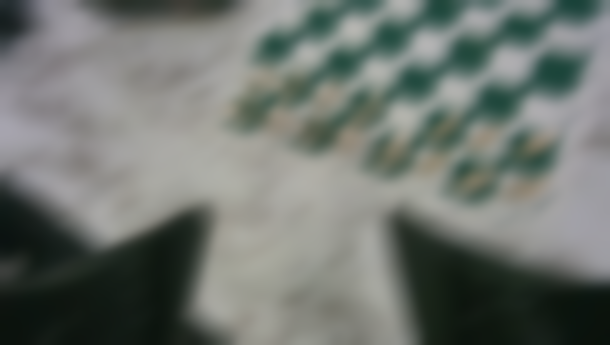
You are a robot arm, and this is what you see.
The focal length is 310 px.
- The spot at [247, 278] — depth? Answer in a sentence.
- The spot at [247, 278] has a depth from the camera of 30.0 cm.
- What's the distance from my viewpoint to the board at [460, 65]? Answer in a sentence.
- The camera's distance to the board at [460, 65] comes out to 29.1 cm.
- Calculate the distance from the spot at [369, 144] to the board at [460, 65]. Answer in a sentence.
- The board at [460, 65] lies at a distance from the spot at [369, 144] of about 11.3 cm.
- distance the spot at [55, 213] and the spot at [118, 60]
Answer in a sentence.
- A string stretched from the spot at [55, 213] to the spot at [118, 60] would measure 19.2 cm.
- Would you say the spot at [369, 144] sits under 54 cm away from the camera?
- yes
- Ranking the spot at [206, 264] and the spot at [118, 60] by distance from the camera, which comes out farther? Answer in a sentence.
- Of the spot at [206, 264] and the spot at [118, 60], the one farther from the camera is the spot at [118, 60].
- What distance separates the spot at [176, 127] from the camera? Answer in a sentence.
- The spot at [176, 127] is at a depth of 33.8 cm.
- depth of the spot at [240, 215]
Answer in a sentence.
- Looking through the camera, the spot at [240, 215] is about 31.0 cm away.
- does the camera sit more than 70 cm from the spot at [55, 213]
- no
